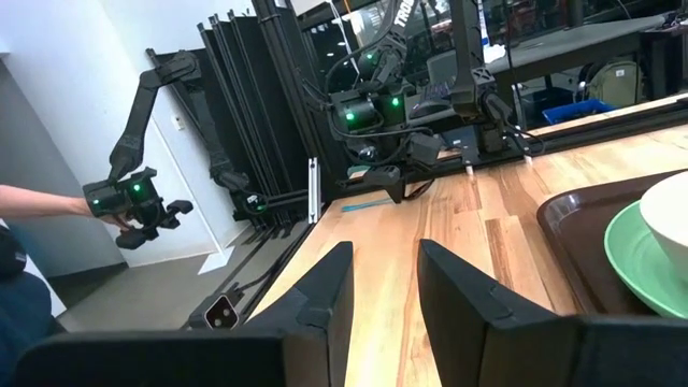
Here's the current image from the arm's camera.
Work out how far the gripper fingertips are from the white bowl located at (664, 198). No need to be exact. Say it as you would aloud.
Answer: Three hundred thirty millimetres.
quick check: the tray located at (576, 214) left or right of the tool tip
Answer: Right.
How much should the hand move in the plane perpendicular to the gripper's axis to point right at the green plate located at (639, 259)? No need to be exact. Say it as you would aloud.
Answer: Two hundred forty-six millimetres right, then one hundred five millimetres down.
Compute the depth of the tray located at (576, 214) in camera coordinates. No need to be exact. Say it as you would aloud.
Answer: Four hundred thirty-six millimetres.
